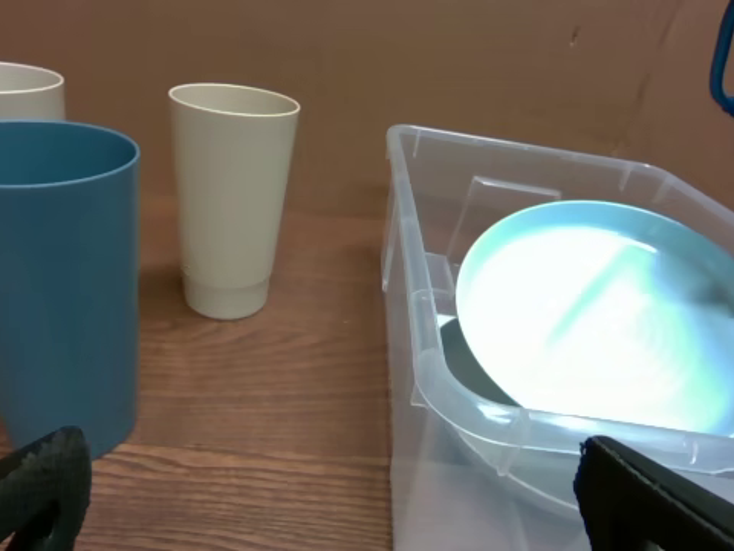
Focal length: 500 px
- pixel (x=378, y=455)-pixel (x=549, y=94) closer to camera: Pixel (x=378, y=455)
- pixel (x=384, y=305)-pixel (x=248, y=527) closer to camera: Pixel (x=248, y=527)
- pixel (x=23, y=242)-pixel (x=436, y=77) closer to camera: Pixel (x=23, y=242)
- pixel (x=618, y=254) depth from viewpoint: 35.4cm
